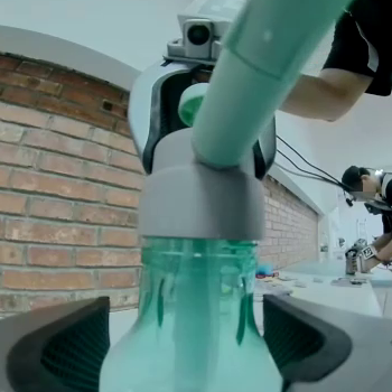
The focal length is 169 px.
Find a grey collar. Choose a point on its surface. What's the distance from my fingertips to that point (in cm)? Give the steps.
Where the fingertips would meet: at (202, 295), depth ~ 11.0 cm
Grey collar: at (203, 199), depth ~ 6.7 cm
Ahead = object depth - fingertip depth = 6.7 - 11.0 = -4.3 cm
Right of the fingertips ~ -0.3 cm
Down from the fingertips ~ -6.0 cm
Distance = sqrt(ahead**2 + right**2 + down**2) = sqrt((-4.3)**2 + (-0.3)**2 + (-6.0)**2) = 7.4 cm
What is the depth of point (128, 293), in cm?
46.0
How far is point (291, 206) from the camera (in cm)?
149.4
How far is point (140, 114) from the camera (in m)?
0.100
